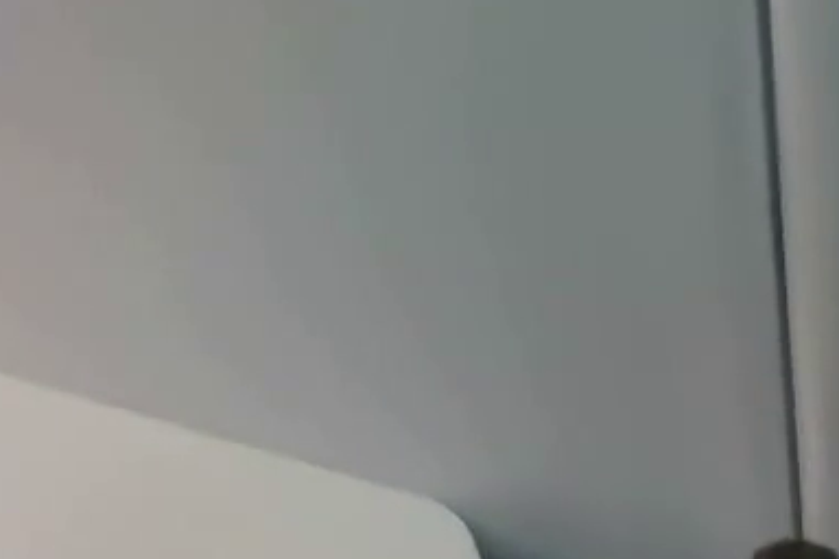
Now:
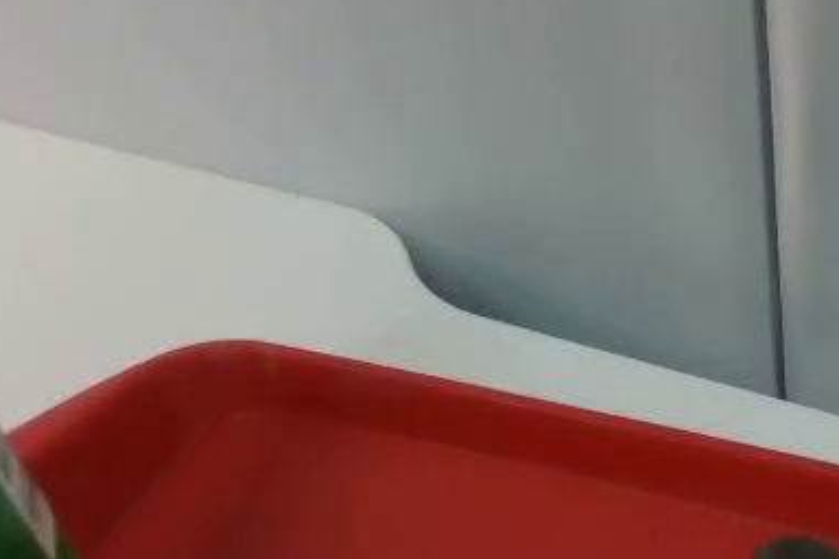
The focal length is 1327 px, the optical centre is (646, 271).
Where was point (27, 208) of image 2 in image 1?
[142, 493]
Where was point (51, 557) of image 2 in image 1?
out of view
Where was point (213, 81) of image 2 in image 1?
[313, 390]
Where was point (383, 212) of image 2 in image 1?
[451, 501]
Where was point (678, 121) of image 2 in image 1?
[716, 455]
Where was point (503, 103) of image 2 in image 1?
[566, 428]
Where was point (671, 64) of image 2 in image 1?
[711, 412]
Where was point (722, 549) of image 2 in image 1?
out of view
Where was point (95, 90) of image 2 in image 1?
[206, 388]
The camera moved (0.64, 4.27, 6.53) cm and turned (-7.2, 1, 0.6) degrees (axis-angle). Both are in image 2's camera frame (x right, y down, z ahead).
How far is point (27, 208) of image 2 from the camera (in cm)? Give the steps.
Match in image 1: (142, 493)
Lens distortion: small
Corrected for the turn = (142, 493) rotated by (7.2, -1, -0.6) degrees = (124, 330)
Disparity in y = 330 - 208 = 122 px
Pixels from centre = 330 - 271 = 59 px
Depth = (focal length × move down - pixels from centre × move ahead) / disparity = (1327 × 4.27 - 59 × 6.53) / 122 = (5666.29 - 385.27) / 122 = 5281.02 / 122 = 43.3 cm
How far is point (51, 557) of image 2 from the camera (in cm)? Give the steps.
Match in image 1: out of view, so can't triangulate
Depth ≈ 16.5 cm
